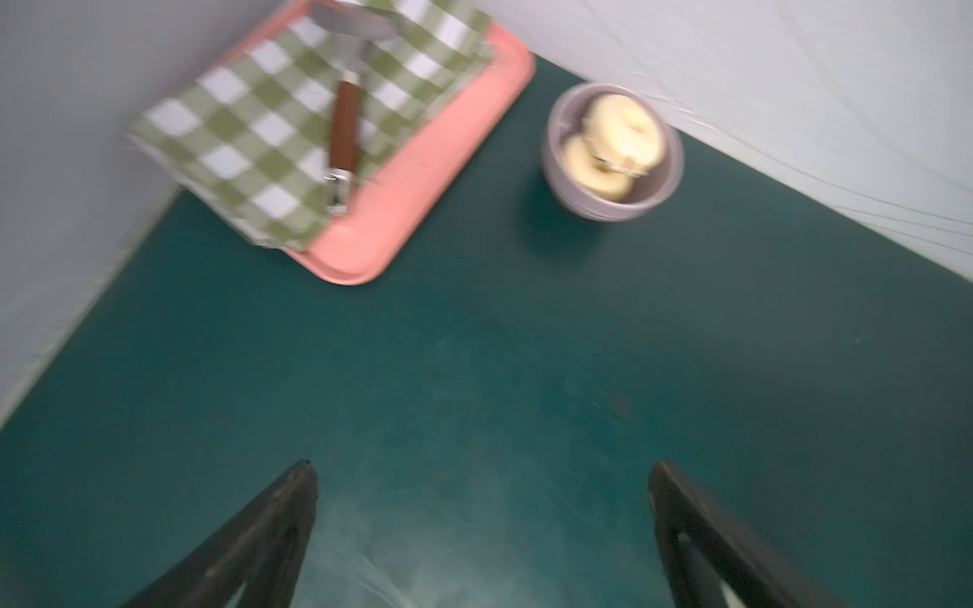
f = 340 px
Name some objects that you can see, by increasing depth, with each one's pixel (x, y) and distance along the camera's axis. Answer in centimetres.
1. pale yellow donut: [620, 132], 27.2 cm
2. purple bowl: [649, 190], 27.9 cm
3. green checkered cloth: [249, 137], 28.1 cm
4. pink tray: [355, 248], 28.5 cm
5. pale yellow donut: [585, 169], 28.7 cm
6. wooden handled spatula: [355, 27], 31.7 cm

